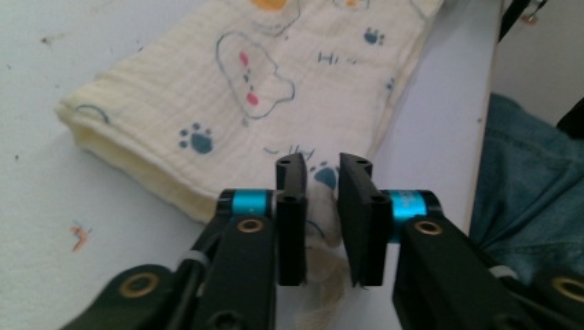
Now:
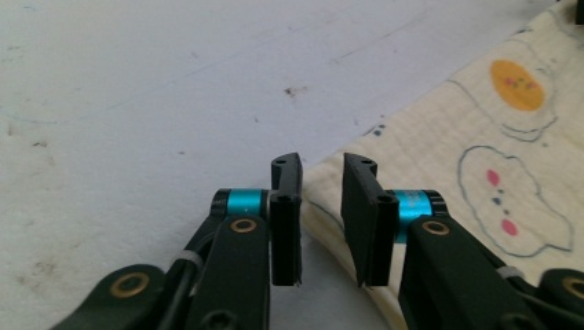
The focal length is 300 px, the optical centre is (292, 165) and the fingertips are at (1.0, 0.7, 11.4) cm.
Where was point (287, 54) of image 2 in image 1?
[44, 12]
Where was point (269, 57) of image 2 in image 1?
[25, 17]
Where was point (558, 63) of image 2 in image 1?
out of view
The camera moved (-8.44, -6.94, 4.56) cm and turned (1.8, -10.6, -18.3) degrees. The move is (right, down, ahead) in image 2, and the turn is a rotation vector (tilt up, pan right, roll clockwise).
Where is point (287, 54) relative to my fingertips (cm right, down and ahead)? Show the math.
Same point in image 1: (44, 12)
Lens distortion: small
With the camera's turn undone = (44, 12) rotated by (-1.8, 10.6, 18.3) degrees = (177, -14)
Parallax in x = 177 - 287 = -110 px
Pixels from centre = 177 - 292 = -115 px
Depth = (focal length × move right - pixels from centre × move ahead) / parallax = (300 × (-8.44) - (-115) × 4.56) / (-110) = (-2532 - (-524.4)) / (-110) = -2007.6 / (-110) = 18.3 cm
Right of the camera = (x - centre x) × depth / focal length = (287 - 292) × 18.3 / 300 = -0.3 cm
Down from the camera = (y - centre y) × depth / focal length = (54 - 165) × 18.3 / 300 = -6.8 cm
From the fingertips = (right, down, depth) - fingertips = (-0.3, -6.8, 18.3) - (1.0, 0.7, 11.4) = (-1.3, -7.5, 6.9) cm
Between the fingers? no
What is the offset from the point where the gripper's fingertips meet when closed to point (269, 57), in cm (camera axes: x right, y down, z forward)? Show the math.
Same point in image 1: (25, 17)
Lens distortion: small
With the camera's turn undone = (25, 17) rotated by (-1.8, 10.6, 18.3) degrees = (162, -14)
Parallax in x = 162 - 269 = -107 px
Pixels from centre = 162 - 292 = -130 px
Depth = (focal length × move right - pixels from centre × move ahead) / parallax = (300 × (-8.44) - (-130) × 4.56) / (-107) = (-2532 - (-592.8)) / (-107) = -1939.2 / (-107) = 18.1 cm
Right of the camera = (x - centre x) × depth / focal length = (269 - 292) × 18.1 / 300 = -1.4 cm
Down from the camera = (y - centre y) × depth / focal length = (57 - 165) × 18.1 / 300 = -6.5 cm
From the fingertips = (right, down, depth) - fingertips = (-1.4, -6.5, 18.1) - (1.0, 0.7, 11.4) = (-2.4, -7.2, 6.7) cm
Between the fingers? no
